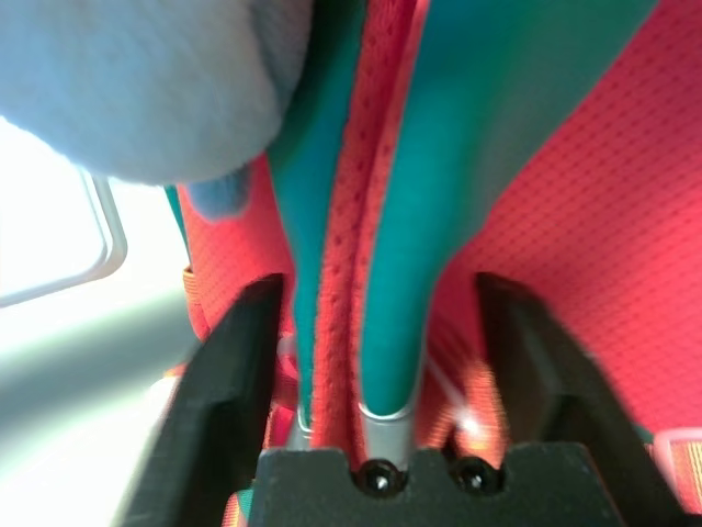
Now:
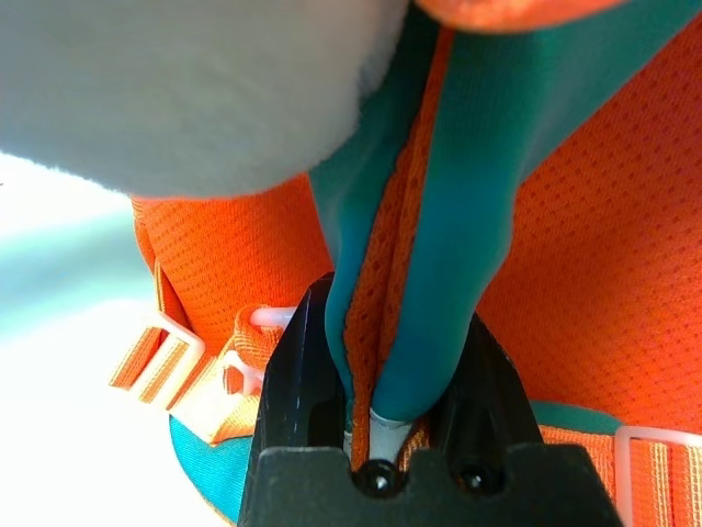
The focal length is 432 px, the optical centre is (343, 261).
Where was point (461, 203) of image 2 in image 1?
moved
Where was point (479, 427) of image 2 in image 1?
moved
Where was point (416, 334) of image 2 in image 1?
moved
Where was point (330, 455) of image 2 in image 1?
on the gripper
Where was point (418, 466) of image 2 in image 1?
on the gripper
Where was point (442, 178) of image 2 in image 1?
moved
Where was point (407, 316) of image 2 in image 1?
moved
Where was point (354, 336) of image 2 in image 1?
moved
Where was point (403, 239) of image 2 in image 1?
moved
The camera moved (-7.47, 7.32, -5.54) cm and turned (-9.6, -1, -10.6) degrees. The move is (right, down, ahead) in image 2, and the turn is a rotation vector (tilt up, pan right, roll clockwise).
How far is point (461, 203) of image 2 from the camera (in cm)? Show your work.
Match in image 1: it moved, so can't triangulate
Depth: about 6.2 cm
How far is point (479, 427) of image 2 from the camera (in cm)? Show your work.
Match in image 1: it moved, so can't triangulate
Depth: about 7.5 cm
